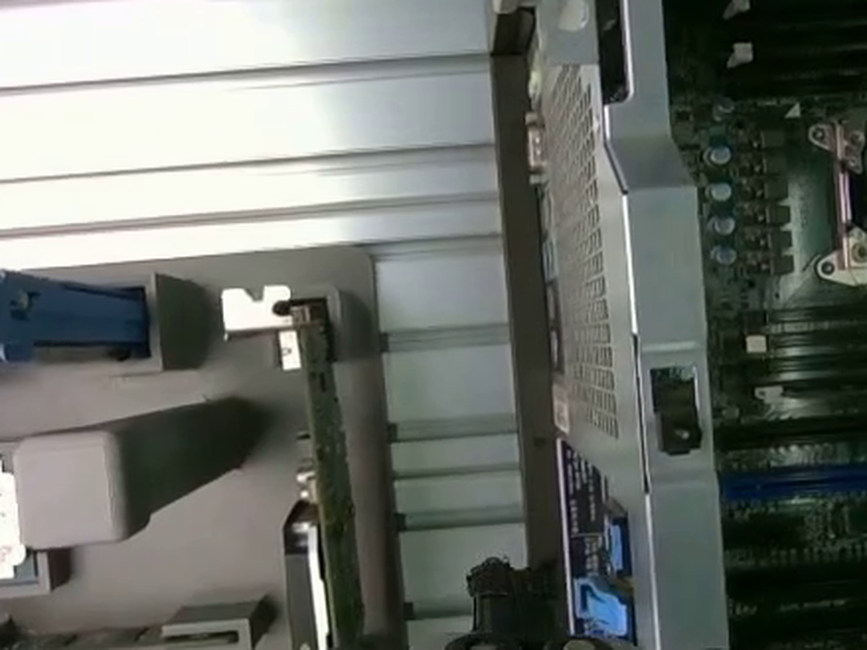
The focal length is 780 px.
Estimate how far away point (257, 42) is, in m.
0.338
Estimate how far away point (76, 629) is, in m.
0.337
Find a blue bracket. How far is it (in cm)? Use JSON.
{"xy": [12, 315], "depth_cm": 20.7}
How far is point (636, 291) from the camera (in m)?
0.173
